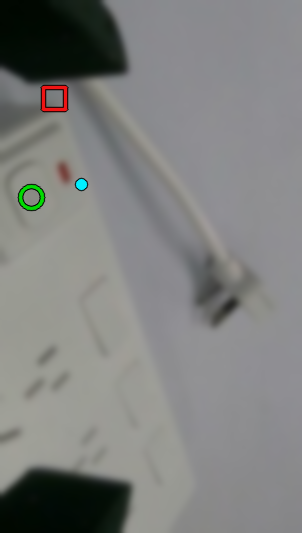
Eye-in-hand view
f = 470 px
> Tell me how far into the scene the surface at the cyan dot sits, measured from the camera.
around 0.152 m
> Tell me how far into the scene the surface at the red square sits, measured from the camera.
around 0.170 m
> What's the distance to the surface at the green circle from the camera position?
around 0.136 m
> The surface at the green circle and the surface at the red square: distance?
around 0.055 m
